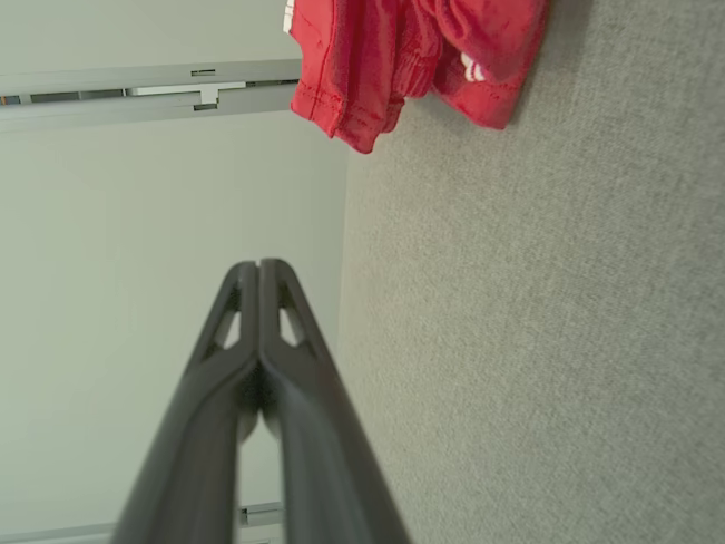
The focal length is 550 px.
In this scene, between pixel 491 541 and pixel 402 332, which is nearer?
pixel 491 541

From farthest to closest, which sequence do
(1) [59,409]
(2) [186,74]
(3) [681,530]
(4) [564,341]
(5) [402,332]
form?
(1) [59,409] → (2) [186,74] → (5) [402,332] → (4) [564,341] → (3) [681,530]

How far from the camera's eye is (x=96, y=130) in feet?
1.885

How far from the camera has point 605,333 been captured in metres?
0.206

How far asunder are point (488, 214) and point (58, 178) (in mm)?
530

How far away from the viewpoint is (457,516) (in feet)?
1.085

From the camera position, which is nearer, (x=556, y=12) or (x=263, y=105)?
(x=556, y=12)

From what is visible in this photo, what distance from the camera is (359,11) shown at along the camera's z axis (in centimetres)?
19.8

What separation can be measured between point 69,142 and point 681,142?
59.1cm

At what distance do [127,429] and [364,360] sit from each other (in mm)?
511

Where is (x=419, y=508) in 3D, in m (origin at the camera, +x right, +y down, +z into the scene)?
(0.035, 0.156, 0.391)

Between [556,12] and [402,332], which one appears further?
[402,332]

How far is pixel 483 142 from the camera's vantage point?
26.3cm

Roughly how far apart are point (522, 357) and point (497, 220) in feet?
0.194

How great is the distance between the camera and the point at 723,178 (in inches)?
6.29

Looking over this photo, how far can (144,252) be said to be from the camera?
2.193ft

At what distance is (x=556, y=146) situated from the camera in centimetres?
21.6

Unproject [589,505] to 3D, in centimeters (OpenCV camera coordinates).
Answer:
(8.0, 8.4, 22.7)

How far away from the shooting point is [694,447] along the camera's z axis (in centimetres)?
18.1

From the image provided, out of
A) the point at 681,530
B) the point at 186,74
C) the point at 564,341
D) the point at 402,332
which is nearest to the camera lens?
the point at 681,530

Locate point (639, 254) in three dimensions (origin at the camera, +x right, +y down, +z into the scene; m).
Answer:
(0.083, -0.006, 0.189)

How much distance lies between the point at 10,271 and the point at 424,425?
56.0 centimetres

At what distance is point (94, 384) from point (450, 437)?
611 millimetres
